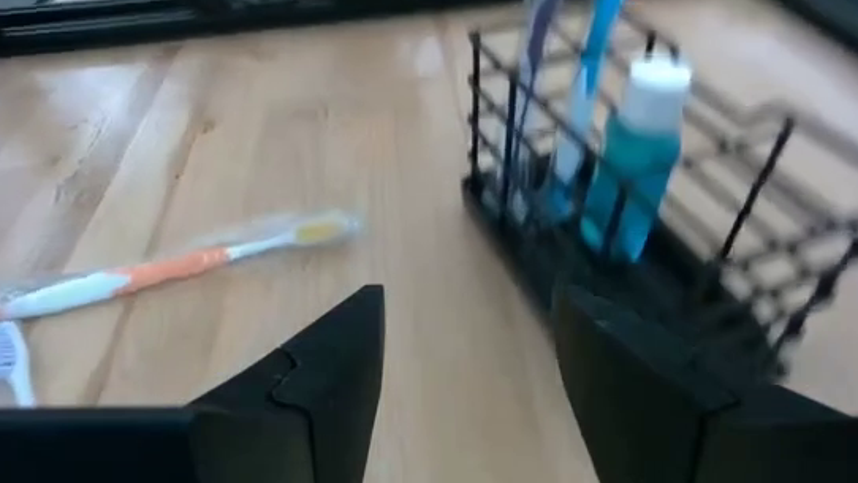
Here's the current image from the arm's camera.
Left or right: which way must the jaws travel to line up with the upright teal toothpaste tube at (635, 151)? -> right
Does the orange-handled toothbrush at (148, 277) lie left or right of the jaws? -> left
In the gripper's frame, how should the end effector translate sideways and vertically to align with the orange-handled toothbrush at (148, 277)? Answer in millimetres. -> left by 150; down by 66
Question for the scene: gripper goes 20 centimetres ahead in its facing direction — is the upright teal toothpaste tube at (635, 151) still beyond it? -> no
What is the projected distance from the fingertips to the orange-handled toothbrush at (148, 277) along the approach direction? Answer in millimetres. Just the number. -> 137
